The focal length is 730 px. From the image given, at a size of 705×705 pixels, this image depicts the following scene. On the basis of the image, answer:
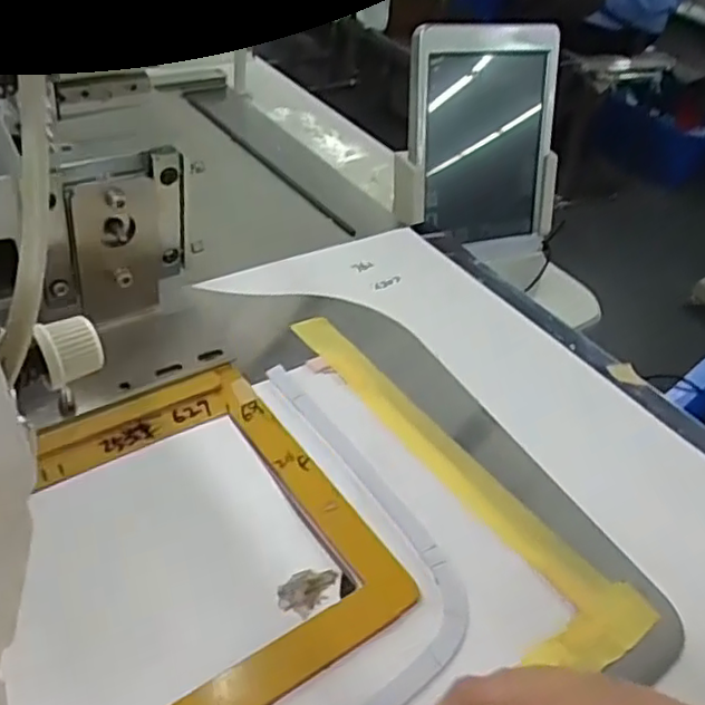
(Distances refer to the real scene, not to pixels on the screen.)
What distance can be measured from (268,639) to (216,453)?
97 millimetres

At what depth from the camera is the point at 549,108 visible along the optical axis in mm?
656

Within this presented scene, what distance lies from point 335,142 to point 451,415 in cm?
59.2

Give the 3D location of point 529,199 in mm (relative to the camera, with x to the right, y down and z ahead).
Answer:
(166, -144, 687)

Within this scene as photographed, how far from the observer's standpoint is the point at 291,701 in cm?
28.7

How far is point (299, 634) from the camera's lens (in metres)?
0.309

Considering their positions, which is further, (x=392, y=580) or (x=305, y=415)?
(x=305, y=415)

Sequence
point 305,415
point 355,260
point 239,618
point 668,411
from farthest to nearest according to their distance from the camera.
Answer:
point 355,260 > point 668,411 > point 305,415 > point 239,618

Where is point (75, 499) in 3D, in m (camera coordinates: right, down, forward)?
(-0.123, 0.065, 0.323)

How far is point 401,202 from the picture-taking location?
641mm

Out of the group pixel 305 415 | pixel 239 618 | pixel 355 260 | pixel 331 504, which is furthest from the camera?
pixel 355 260

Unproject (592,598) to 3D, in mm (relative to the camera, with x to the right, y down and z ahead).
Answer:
(111, 114, 337)

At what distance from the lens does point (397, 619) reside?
31.8 cm

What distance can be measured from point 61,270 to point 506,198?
43.6cm

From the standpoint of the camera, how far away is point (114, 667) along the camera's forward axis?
286mm

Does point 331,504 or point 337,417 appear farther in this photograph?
point 337,417

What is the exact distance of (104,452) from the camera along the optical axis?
35.9 cm

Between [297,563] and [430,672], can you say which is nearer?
[430,672]

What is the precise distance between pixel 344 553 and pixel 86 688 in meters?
0.120

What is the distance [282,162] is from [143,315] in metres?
0.276

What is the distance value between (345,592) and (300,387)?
4.93 inches

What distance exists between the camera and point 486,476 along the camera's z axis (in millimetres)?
384

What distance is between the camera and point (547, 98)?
0.642m
